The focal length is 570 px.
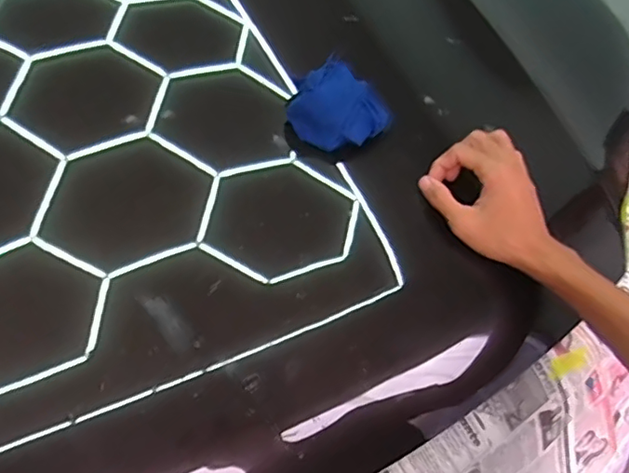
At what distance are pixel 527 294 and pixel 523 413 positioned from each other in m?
0.118

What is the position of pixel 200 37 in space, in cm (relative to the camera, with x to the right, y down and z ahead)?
(-37.5, -65.3, 188.4)

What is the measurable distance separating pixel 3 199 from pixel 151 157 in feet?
1.390

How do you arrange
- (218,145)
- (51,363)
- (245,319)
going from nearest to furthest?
(51,363), (245,319), (218,145)

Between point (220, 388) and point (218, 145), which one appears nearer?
point (220, 388)

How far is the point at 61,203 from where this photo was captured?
155.1 cm

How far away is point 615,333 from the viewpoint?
0.479m

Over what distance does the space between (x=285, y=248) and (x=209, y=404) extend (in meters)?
1.120

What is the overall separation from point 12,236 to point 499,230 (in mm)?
1391

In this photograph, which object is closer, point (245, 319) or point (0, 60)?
point (245, 319)

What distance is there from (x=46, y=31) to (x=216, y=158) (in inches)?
29.79

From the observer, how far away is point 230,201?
1.538 m

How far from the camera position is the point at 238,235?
1.563 m

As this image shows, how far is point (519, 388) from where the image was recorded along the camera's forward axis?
53.6cm

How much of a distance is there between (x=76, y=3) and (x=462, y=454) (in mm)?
1912

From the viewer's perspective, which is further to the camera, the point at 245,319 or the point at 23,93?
the point at 23,93

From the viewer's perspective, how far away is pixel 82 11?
1887mm

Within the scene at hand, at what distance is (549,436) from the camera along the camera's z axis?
1.866ft

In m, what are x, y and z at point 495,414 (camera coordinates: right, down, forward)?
(0.166, 0.164, 0.527)

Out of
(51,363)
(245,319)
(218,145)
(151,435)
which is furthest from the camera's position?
(218,145)

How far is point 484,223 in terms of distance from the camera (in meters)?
0.527

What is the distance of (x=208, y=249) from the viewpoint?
1424 millimetres

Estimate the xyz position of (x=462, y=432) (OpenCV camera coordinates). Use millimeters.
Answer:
(133, 175, 513)
